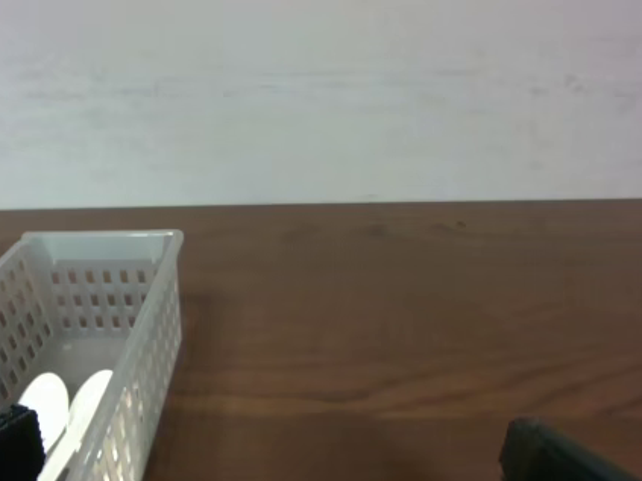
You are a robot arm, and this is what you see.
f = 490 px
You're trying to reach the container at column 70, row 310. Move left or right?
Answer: left
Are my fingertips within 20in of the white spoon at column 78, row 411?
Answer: Yes.
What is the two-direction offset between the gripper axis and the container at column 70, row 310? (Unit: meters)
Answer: left 0.155; down 0.115
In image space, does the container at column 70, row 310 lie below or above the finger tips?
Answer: Above.
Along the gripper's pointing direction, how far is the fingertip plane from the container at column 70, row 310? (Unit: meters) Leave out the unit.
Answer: 0.262
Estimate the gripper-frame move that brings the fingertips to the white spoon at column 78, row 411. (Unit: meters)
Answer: left 0.119; down 0.135; forward 0.169
